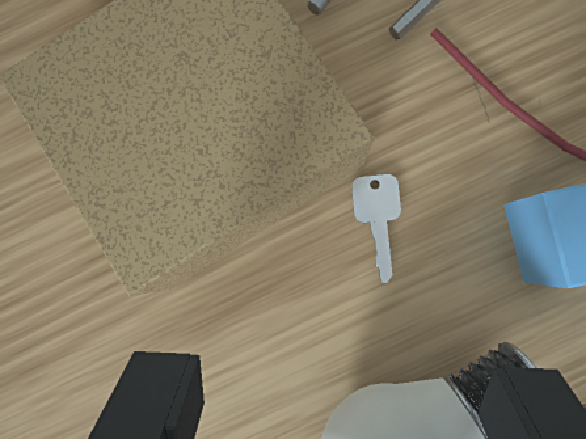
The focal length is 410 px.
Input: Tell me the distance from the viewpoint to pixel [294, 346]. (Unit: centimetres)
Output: 16.7
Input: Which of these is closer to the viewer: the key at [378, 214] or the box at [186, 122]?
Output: box
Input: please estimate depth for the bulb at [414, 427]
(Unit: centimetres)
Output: 12.1
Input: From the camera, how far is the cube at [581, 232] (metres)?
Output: 0.130
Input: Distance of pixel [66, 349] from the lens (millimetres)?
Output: 175
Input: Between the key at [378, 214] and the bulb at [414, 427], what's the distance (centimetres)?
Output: 7.9
